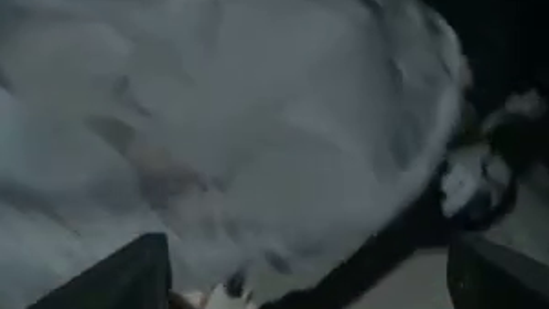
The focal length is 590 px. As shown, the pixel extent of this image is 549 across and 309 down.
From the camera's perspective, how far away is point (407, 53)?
259 millimetres

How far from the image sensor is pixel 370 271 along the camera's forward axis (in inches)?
24.87

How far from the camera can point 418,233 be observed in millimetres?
599

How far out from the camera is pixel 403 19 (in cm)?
25.6

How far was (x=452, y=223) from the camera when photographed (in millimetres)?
589

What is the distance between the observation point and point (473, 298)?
0.321 feet
